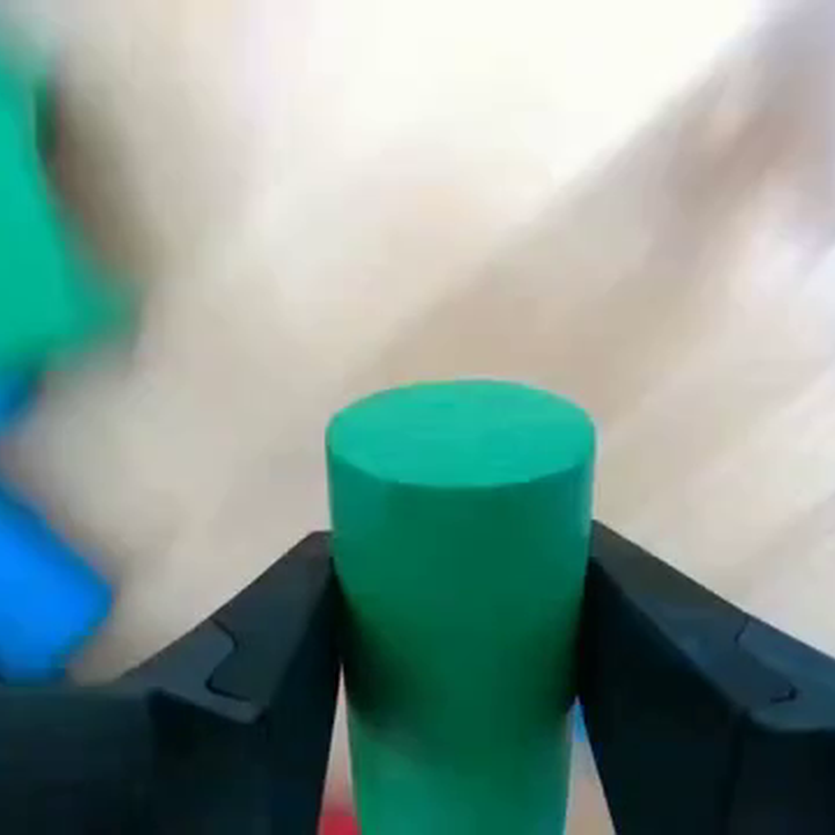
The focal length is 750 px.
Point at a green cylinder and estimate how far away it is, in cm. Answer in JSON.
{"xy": [460, 557], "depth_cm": 7.6}
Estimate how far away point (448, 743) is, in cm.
8.4
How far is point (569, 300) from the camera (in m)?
0.17
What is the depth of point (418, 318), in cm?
17.6
